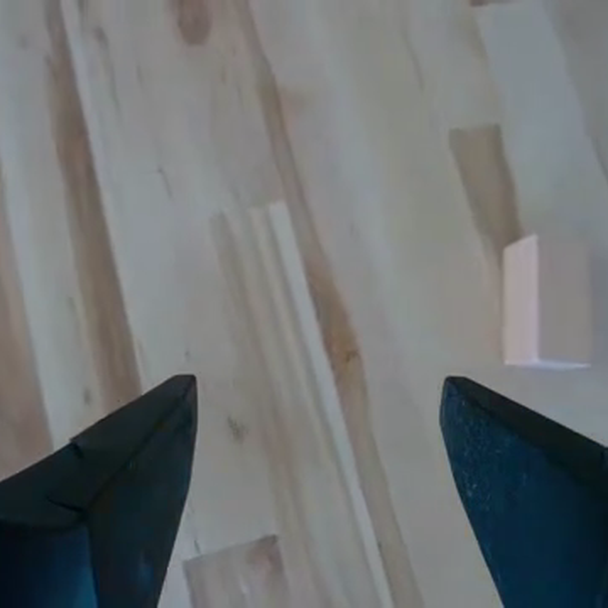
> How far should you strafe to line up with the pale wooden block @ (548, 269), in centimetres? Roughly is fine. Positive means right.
11
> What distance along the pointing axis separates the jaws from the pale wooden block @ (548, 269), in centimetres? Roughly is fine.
14
